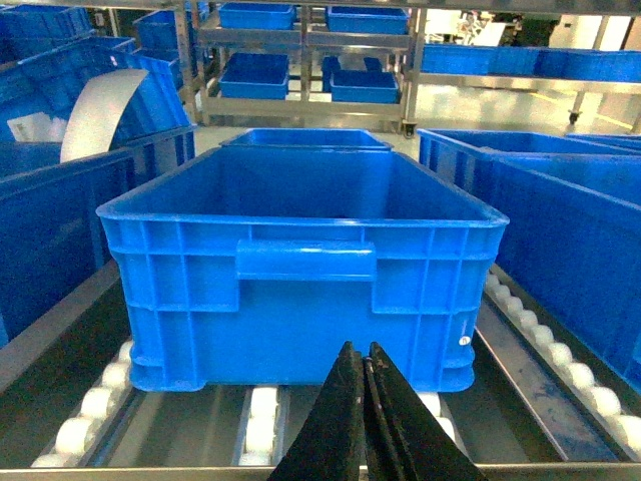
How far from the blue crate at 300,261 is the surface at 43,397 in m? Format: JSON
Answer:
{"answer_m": 0.283}
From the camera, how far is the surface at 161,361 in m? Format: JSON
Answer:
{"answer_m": 0.343}
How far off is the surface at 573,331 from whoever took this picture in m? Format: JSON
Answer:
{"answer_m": 0.462}
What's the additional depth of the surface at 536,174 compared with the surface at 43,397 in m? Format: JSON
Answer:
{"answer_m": 0.168}
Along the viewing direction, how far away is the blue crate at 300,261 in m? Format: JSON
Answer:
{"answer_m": 0.295}
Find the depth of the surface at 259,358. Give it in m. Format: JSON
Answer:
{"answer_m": 0.351}
